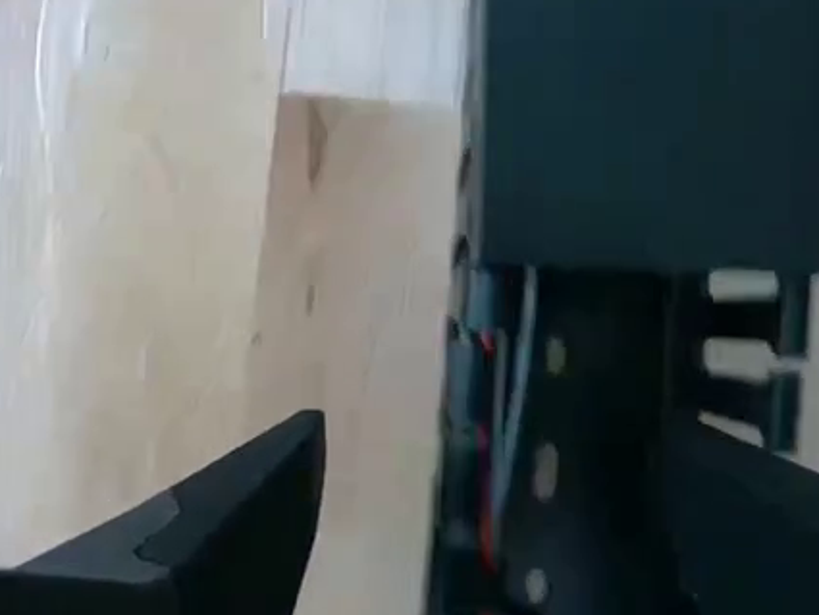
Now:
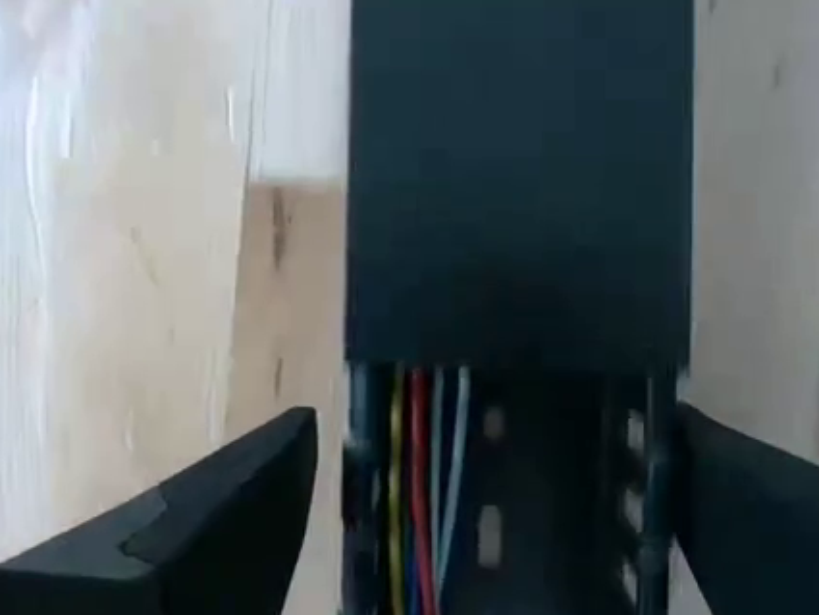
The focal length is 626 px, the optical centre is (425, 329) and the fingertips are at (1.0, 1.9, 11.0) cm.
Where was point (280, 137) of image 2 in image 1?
[316, 45]
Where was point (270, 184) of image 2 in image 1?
[304, 96]
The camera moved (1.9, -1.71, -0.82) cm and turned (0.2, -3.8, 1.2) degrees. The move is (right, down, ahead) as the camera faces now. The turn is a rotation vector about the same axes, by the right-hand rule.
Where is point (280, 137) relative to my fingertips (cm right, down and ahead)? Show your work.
In image 1: (316, 45)
Lens distortion: small
With the camera's turn undone = (316, 45) rotated by (-0.2, 3.8, -1.2) degrees = (353, 52)
Parallax in y = 52 - 137 = -85 px
Pixels from centre = 52 - 329 = -277 px
Depth = (focal length * move down - pixels from centre * move ahead) / parallax = (626 * (-1.71) - (-277) * (-0.82)) / (-85) = (-1070.46 - 227.14) / (-85) = -1297.6 / (-85) = 15.3 cm
Right of the camera = (x - centre x) * depth / focal length = (280 - 425) * 15.3 / 626 = -3.5 cm
Down from the camera = (y - centre y) * depth / focal length = (137 - 329) * 15.3 / 626 = -4.7 cm
Offset = (right, down, depth) - fingertips = (-3.5, -4.7, 15.3) - (1.0, 1.9, 11.0) = (-4.5, -6.6, 4.3) cm
Between the fingers? no
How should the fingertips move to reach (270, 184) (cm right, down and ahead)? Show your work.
In image 1: (304, 96)
Lens distortion: small
With the camera's turn undone = (304, 96) rotated by (-0.2, 3.8, -1.2) degrees = (342, 103)
Parallax in y = 103 - 184 = -81 px
Pixels from centre = 103 - 329 = -226 px
Depth = (focal length * move down - pixels from centre * move ahead) / parallax = (626 * (-1.71) - (-226) * (-0.82)) / (-81) = (-1070.46 - 185.32) / (-81) = -1255.78 / (-81) = 15.5 cm
Right of the camera = (x - centre x) * depth / focal length = (270 - 425) * 15.5 / 626 = -3.8 cm
Down from the camera = (y - centre y) * depth / focal length = (184 - 329) * 15.5 / 626 = -3.6 cm
Offset = (right, down, depth) - fingertips = (-3.8, -3.6, 15.5) - (1.0, 1.9, 11.0) = (-4.8, -5.5, 4.5) cm
Between the fingers? no
